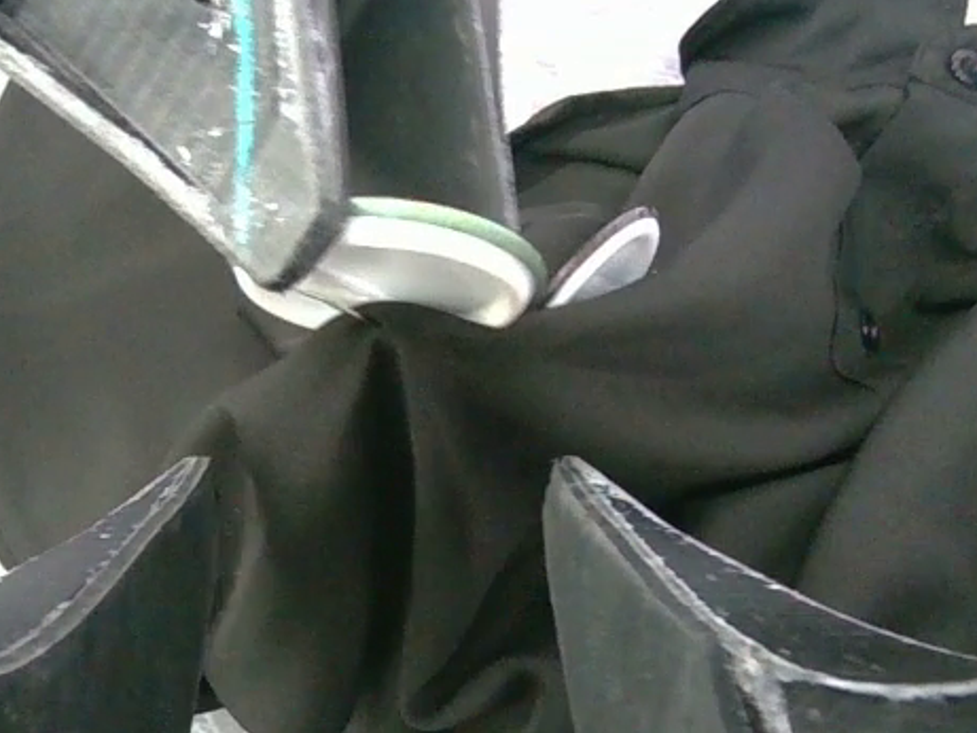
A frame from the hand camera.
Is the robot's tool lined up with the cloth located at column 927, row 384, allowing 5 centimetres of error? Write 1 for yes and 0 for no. 0
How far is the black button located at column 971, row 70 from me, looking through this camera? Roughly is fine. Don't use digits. Twenty-seven centimetres.
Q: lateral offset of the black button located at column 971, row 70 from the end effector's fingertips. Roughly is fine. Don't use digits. Right seventeen centimetres.
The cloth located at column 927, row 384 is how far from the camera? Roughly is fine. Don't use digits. Twenty-one centimetres.
